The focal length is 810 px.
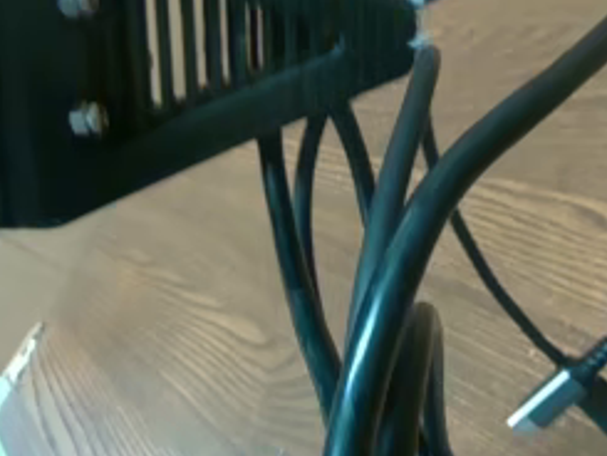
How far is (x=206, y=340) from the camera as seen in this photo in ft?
2.281

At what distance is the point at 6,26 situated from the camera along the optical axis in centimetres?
13.7

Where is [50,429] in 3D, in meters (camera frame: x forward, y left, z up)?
(0.853, 0.254, -0.205)

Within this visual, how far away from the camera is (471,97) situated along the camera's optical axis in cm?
57.0

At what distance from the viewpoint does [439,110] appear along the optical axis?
59.2 centimetres

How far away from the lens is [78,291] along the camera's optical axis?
968mm

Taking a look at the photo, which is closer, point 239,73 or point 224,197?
point 239,73

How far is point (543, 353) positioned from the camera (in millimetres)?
420

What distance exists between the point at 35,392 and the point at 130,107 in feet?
2.773

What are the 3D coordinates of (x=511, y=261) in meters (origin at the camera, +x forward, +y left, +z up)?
(0.469, -0.124, -0.020)

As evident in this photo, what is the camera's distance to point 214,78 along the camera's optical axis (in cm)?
15.3

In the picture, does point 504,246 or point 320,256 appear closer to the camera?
point 504,246

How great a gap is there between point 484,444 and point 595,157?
17.6cm

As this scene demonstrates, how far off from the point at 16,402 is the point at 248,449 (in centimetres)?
47.6

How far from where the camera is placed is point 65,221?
150 mm

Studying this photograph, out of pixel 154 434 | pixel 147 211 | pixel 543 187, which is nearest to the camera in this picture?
pixel 543 187

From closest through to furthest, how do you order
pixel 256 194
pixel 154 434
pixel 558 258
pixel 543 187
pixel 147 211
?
pixel 558 258 → pixel 543 187 → pixel 154 434 → pixel 256 194 → pixel 147 211

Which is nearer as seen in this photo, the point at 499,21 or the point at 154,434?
the point at 499,21

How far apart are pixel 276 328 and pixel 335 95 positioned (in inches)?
18.98

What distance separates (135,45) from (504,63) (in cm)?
45.7

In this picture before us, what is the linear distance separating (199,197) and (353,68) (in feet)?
2.278

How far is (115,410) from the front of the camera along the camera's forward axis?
76.4cm

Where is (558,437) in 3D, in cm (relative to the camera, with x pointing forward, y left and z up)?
(39.3, -12.8, -10.5)
